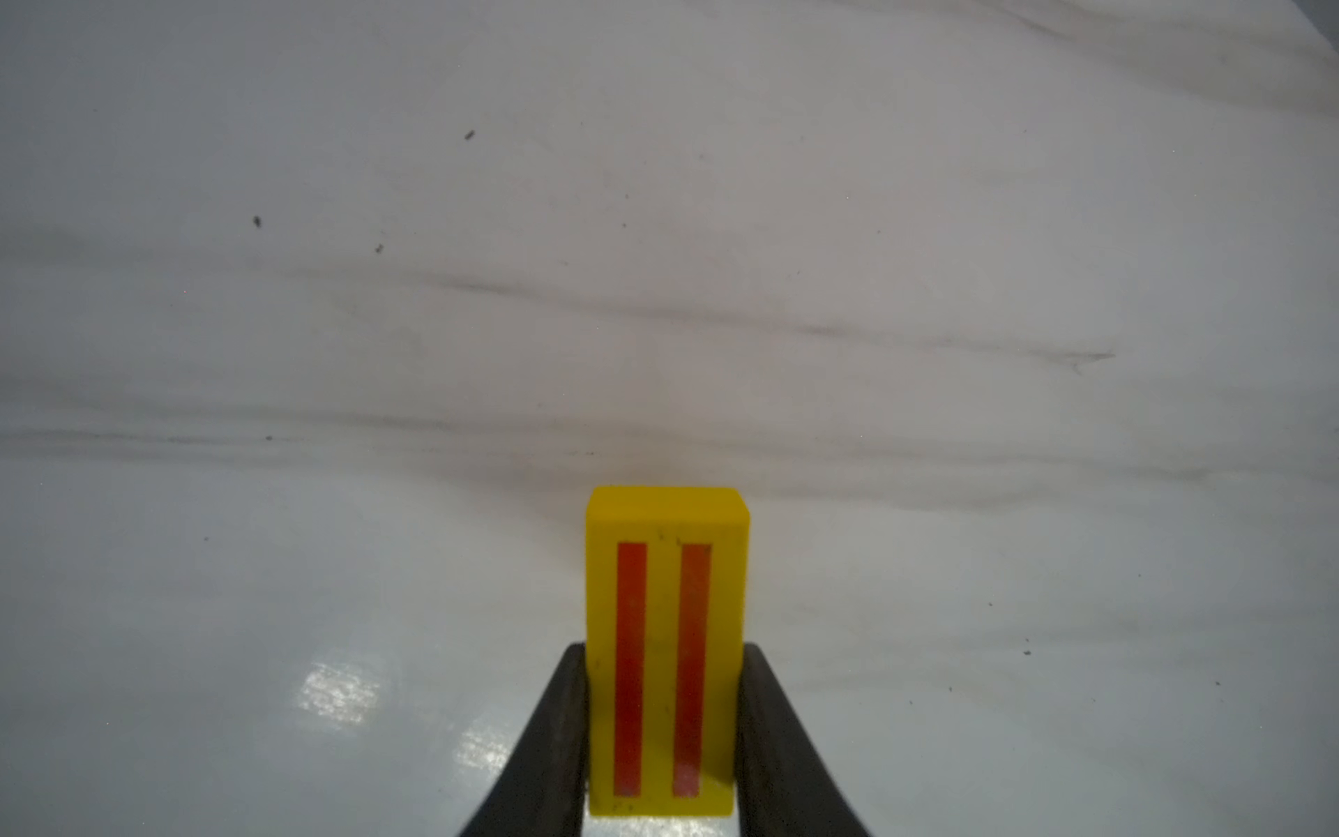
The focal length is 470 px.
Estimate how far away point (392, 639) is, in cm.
11.5
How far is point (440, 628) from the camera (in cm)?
11.7
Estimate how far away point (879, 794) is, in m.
0.143
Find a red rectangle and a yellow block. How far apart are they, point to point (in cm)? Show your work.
Red rectangle: at (694, 573), depth: about 7.6 cm
Yellow block: at (667, 538), depth: about 7.5 cm
Gap across the image: about 0.7 cm
Depth gap = 7.6 - 7.5 = 0.1 cm
Total distance = sqrt(gap across the image^2 + depth gap^2) = sqrt(0.7^2 + 0.1^2) = 0.7 cm
